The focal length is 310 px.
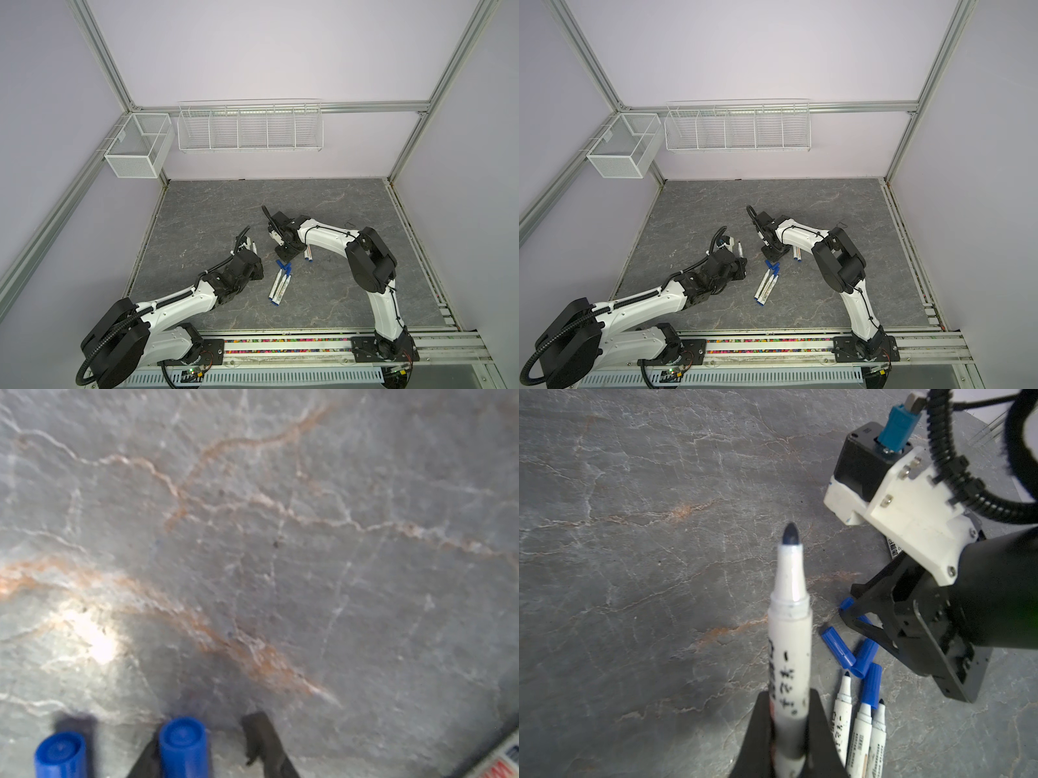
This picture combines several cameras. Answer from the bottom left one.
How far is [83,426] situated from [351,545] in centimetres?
7.0

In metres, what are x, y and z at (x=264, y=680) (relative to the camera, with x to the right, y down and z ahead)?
(0.001, 0.026, 0.090)

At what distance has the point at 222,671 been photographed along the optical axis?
0.286 ft

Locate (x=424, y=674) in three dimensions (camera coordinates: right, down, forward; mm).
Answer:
(47, 25, 98)

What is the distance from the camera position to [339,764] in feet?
0.339

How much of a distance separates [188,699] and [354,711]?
0.050 metres

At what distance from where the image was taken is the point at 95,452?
65 mm

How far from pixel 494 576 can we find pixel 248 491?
0.228 feet

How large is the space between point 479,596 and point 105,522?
0.330ft

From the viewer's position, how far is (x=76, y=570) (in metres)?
0.072

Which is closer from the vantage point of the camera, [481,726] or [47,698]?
[47,698]

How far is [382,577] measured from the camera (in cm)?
8.7

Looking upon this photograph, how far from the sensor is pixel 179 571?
0.077 metres

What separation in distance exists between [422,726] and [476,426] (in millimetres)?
79

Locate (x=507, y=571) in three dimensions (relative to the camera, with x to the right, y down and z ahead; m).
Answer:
(0.064, -0.003, 0.092)

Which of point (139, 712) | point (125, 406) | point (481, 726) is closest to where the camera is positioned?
point (125, 406)

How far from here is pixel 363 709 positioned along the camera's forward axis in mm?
98

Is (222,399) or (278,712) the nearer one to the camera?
(222,399)

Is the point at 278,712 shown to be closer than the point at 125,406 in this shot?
No

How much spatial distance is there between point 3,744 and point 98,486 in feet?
0.261

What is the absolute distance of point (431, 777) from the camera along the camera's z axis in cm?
11.1

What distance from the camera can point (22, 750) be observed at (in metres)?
0.084

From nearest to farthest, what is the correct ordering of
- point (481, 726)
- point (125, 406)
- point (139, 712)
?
point (125, 406) → point (139, 712) → point (481, 726)
